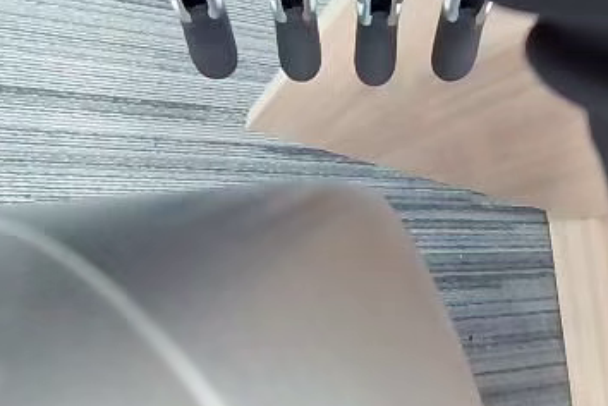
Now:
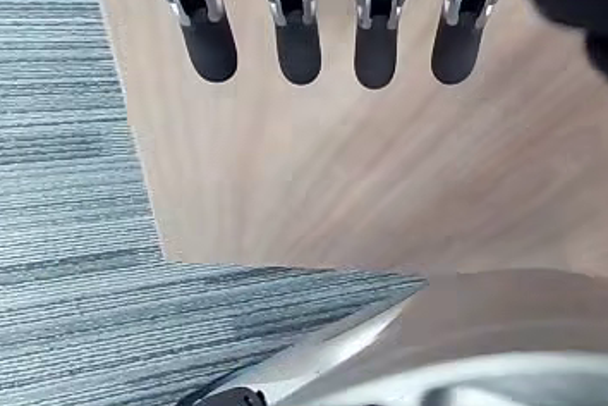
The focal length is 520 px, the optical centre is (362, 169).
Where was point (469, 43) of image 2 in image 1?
on the gripper
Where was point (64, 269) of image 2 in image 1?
[145, 109]
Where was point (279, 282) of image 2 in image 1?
[325, 164]
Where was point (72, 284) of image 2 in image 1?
[152, 124]
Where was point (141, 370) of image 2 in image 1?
hidden
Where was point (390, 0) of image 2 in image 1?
on the gripper
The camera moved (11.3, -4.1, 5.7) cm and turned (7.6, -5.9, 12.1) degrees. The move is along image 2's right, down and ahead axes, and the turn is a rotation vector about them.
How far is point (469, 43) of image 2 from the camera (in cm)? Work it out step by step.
Same point in image 1: it moves with the camera, so can't triangulate
Depth ≈ 14.4 cm
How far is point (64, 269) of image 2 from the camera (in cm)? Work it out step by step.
Same point in image 1: (145, 109)
Lens distortion: small
With the camera's turn undone = (145, 109) rotated by (-7.6, 5.9, -12.1) degrees = (205, 218)
Parallax in x = 205 - 64 = 141 px
Pixels from centre = 205 - 362 = -157 px
Depth = (focal length × move right - pixels from centre × move ahead) / parallax = (520 × 11.3 - (-157) × 5.7) / 141 = (5876 - (-894.9)) / 141 = 6770.9 / 141 = 48.0 cm
